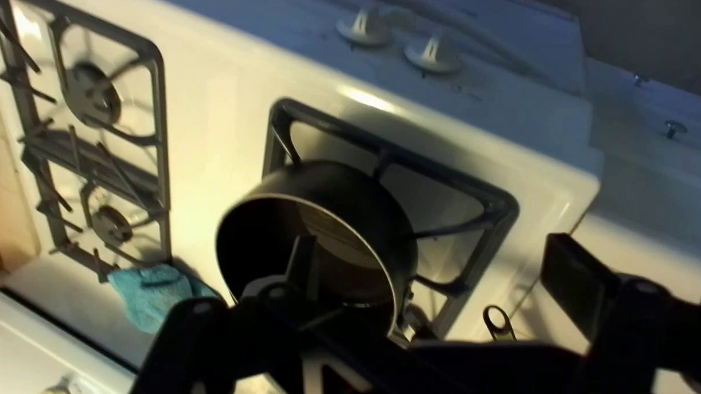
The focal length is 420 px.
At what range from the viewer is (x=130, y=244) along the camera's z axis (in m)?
0.694

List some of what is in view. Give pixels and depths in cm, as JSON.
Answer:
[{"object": "pot", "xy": [351, 189], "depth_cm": 37.4}, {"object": "blue cloth", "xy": [154, 292], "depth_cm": 61.7}]

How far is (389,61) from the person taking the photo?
414 millimetres

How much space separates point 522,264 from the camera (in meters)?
0.410

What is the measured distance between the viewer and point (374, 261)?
0.482 meters

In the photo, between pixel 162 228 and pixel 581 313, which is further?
pixel 162 228

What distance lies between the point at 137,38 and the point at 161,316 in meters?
0.387

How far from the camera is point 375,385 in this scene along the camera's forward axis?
0.076 meters

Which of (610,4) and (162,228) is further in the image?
(610,4)

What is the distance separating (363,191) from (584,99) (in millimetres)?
246

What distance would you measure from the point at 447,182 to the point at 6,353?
0.682 meters

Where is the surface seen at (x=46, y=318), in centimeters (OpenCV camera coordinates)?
(-50.2, 20.0, 70.1)

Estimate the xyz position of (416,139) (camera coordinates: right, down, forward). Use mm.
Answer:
(61, -53, 386)

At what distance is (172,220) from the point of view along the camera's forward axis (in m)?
0.614

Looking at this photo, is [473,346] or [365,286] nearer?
[473,346]

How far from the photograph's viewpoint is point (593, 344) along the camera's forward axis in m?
0.087

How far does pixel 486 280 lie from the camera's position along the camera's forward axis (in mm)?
437

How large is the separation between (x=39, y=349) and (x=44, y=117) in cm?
34.4
